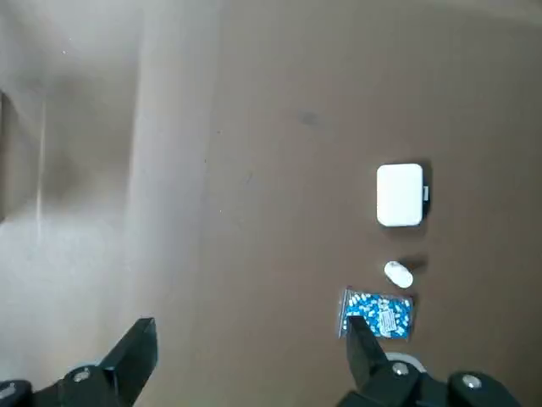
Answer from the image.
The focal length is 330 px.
Query: Report the depth value at the table at (253, 237). Use mm. Digits only.
Result: 611
Query: Please report the distance between the lens and point (54, 311). Use mm. Digits only.
Result: 625
Query: When you look at this picture and think about how far things are from the camera, which would you say is nearer, point (261, 75) or point (125, 375)?
Result: point (125, 375)
Query: Camera-to-point (290, 38) range (mm)? Digits only.
Result: 567
Query: Please report the distance between the lens and point (372, 74). Use mm. Digits only.
Result: 576
Query: Estimate the camera's range to point (39, 129). Use mm. Digits only.
Result: 581
